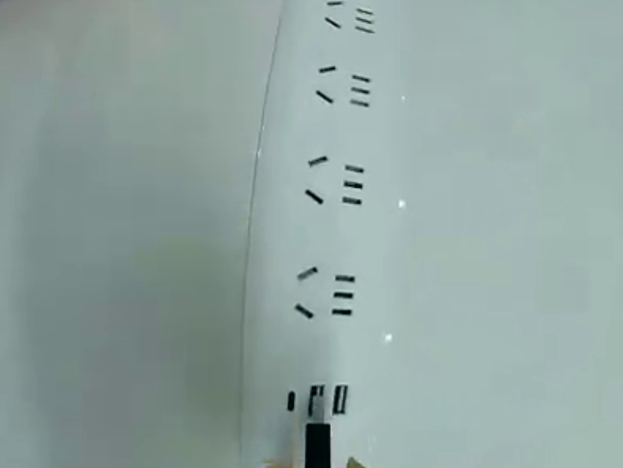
<question>Is the USB ports at pixel (318, 400) more than 20 cm from where the picture was taken? True or false? If it isn't there, say 'skip'.</question>
<answer>false</answer>
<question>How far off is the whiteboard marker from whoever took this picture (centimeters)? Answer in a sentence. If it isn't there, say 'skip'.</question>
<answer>skip</answer>
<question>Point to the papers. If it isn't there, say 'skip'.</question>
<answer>skip</answer>
<question>Give the pixel coordinates of the power strip. If it isn't there, say 'skip'.</question>
<answer>(279, 176)</answer>
<question>Straight-line distance, point (275, 138) to the black USB connector at pixel (318, 448) (centimeters)? Tell me briefly. If it isn't there, say 'skip'.</question>
<answer>Close to 11 cm.</answer>
